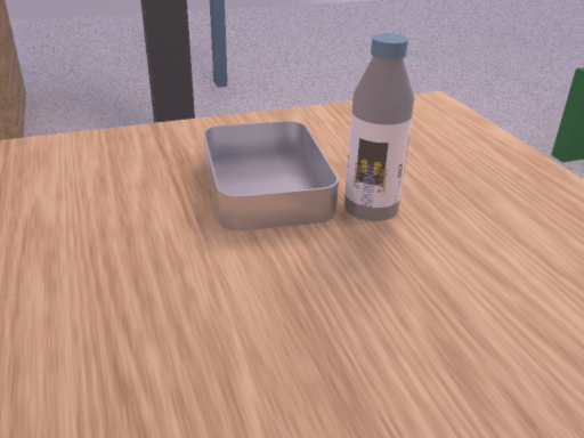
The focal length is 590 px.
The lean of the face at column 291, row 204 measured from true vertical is 0 degrees.
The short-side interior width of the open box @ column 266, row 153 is 4.3 inches.
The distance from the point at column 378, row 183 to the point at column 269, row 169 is 5.7 inches.
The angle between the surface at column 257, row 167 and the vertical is 90 degrees.
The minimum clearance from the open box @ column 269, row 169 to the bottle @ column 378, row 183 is 0.4 inches.
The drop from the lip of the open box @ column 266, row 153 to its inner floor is 1.3 inches.
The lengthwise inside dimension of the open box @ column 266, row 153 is 6.0 inches.
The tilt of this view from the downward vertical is 58 degrees.
